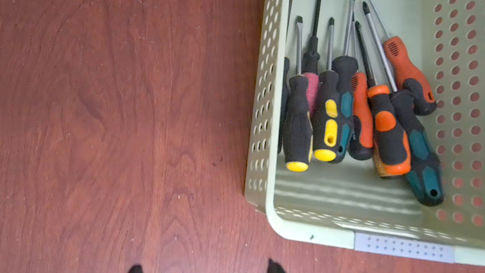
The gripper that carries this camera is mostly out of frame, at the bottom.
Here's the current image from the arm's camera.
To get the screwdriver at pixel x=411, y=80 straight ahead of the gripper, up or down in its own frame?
down
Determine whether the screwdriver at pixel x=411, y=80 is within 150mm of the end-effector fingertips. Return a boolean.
false
